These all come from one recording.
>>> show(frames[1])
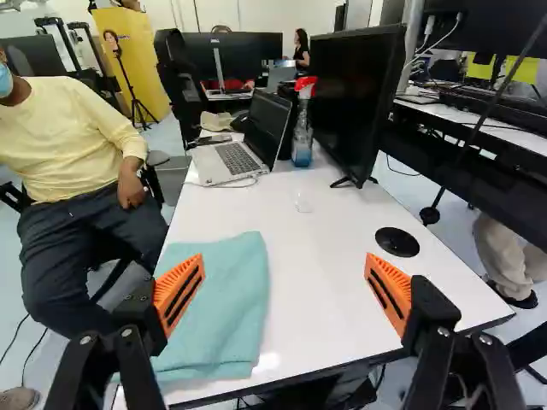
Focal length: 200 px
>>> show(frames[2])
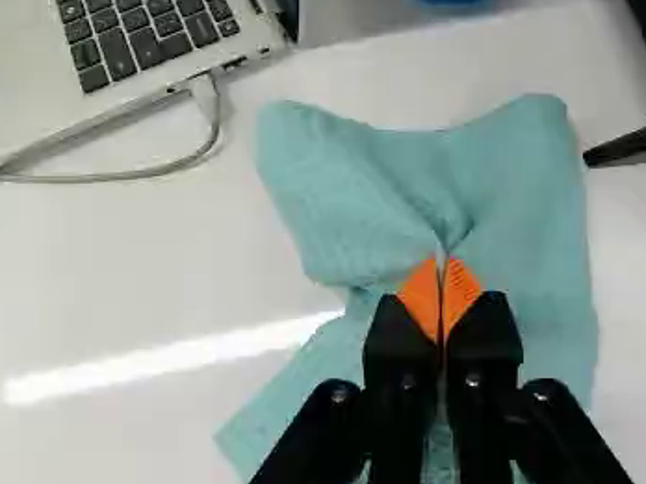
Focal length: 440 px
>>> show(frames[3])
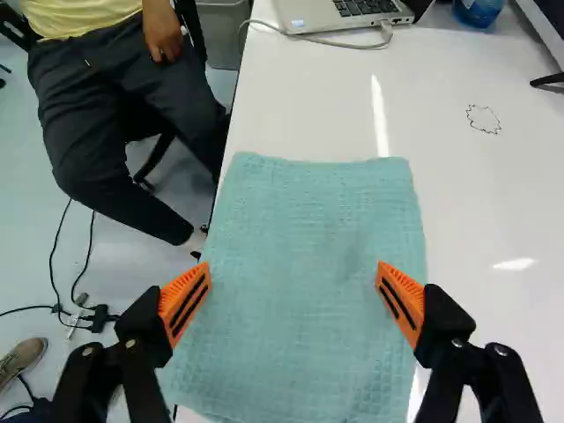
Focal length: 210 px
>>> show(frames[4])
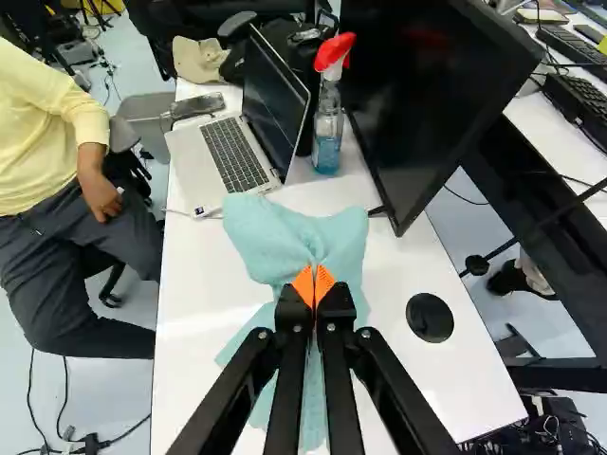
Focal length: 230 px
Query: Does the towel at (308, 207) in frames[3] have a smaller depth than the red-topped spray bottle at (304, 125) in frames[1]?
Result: Yes.
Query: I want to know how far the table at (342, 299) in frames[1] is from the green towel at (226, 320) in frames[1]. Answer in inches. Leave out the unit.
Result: 7.5
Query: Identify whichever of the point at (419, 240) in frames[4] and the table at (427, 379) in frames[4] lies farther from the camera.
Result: point at (419, 240) in frames[4]
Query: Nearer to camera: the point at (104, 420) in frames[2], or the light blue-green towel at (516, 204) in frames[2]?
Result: light blue-green towel at (516, 204) in frames[2]
